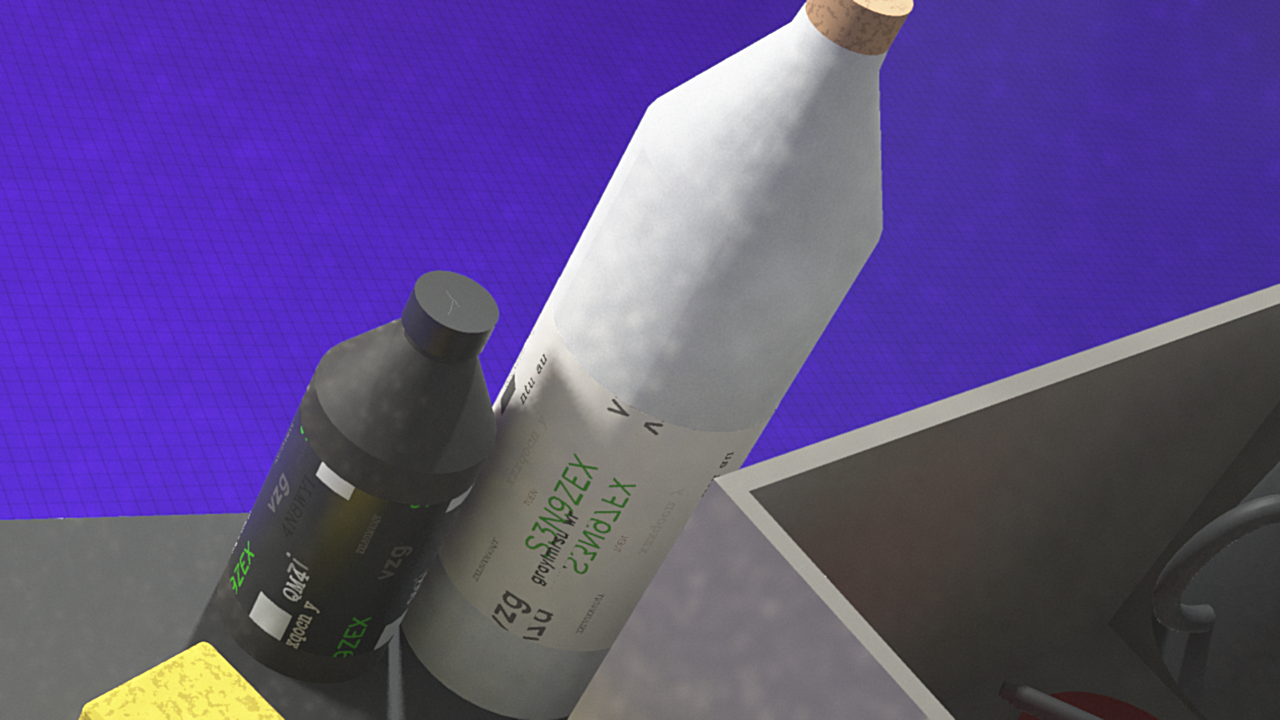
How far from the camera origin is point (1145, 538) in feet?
3.532

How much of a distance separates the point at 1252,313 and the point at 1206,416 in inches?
2.80

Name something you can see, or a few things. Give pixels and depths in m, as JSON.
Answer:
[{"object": "bottle", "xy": [660, 355], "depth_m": 0.845}]

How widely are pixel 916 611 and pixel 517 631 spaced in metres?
0.146

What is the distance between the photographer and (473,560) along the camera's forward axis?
92.2 cm

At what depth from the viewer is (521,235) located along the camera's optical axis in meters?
2.274

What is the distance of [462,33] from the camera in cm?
247.9

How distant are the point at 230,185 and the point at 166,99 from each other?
11.2 cm

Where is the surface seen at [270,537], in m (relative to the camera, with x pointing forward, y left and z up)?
(0.896, 0.129, -0.062)

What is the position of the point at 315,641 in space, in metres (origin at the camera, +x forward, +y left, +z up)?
(0.909, 0.115, -0.100)

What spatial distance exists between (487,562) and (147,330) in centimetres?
111.5

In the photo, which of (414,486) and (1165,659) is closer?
(414,486)

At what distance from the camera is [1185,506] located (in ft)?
3.549

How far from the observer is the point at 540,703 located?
94.9 centimetres

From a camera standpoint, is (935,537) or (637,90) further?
(637,90)

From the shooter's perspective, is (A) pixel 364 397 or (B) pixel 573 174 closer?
(A) pixel 364 397

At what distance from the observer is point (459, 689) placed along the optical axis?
3.109 ft

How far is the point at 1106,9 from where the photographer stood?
3118 mm
